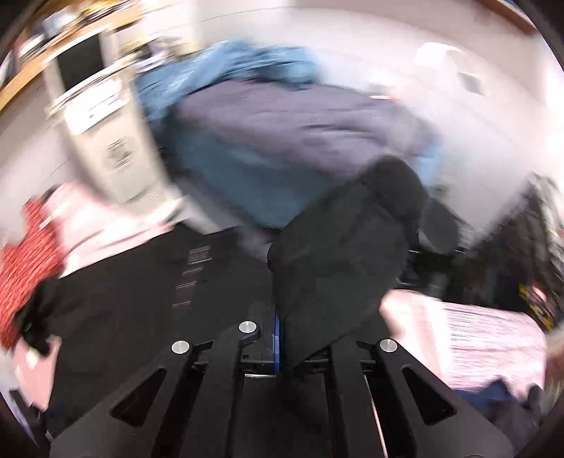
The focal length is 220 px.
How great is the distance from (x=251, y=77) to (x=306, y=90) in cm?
39.9

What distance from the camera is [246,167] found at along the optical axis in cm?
85.7

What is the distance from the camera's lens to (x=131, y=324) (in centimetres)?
32.1

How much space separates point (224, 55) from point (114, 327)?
1.601 metres

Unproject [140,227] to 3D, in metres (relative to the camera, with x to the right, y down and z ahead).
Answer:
(-0.378, -0.013, 0.501)

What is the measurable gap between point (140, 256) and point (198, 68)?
1.261 meters

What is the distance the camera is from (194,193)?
4.935 feet

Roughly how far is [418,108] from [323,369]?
1219mm

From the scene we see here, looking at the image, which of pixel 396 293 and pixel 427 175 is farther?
pixel 427 175

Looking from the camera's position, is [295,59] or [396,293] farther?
[295,59]

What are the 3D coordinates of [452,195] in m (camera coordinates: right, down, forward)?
(0.959, -0.207, 0.922)

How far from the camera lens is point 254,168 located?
0.828 meters

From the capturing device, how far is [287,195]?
2.596 ft

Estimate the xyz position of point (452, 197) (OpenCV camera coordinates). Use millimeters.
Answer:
(963, -198, 928)

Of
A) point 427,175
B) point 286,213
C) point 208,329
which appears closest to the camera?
point 208,329

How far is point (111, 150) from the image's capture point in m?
0.774

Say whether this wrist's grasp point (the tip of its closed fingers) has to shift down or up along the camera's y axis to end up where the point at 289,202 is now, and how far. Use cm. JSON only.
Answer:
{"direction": "up", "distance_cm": 15.0}

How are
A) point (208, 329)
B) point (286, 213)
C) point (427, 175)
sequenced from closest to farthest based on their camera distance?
point (208, 329), point (427, 175), point (286, 213)

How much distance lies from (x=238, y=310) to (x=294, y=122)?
666mm

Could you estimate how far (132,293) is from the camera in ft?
1.185

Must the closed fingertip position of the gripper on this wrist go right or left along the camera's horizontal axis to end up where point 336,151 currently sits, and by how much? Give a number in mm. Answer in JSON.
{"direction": "right", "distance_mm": 159}

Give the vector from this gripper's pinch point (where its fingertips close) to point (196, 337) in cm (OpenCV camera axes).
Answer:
(-13.9, 13.6, 18.1)

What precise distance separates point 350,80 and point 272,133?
2.438ft

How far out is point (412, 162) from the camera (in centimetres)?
58.7

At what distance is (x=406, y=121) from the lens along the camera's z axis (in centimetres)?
73.9

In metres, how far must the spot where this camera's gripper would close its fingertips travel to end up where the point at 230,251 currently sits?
0.308
